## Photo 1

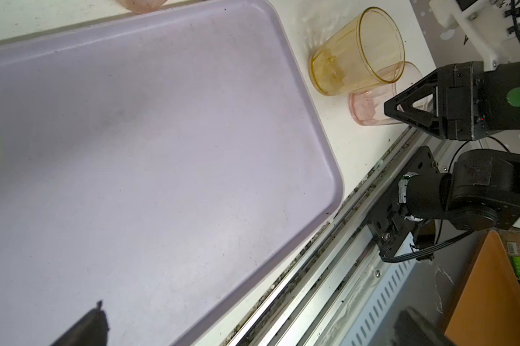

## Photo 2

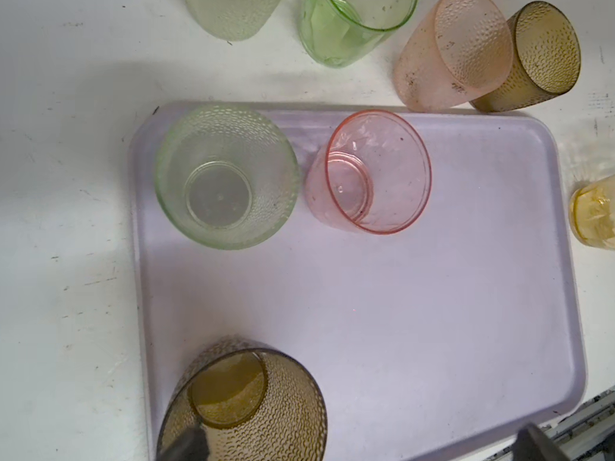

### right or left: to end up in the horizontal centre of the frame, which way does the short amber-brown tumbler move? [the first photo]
Left

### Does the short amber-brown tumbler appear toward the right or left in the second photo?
Right

